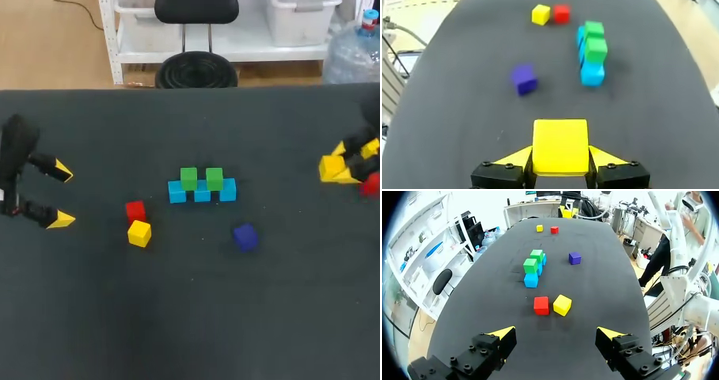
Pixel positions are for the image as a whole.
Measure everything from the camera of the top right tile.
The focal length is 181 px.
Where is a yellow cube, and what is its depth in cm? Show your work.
Position in the image: (560, 146)
Edges: (531, 147), (589, 147)
Size in pixels = 589 - 531 = 58 px
Actual size ~ 3.0 cm
Depth = focal length * actual size / size in pixels = 181 * 3.0 / 58 = 9.4 cm
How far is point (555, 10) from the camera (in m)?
0.375
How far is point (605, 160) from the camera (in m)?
0.083
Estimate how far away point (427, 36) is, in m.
1.322
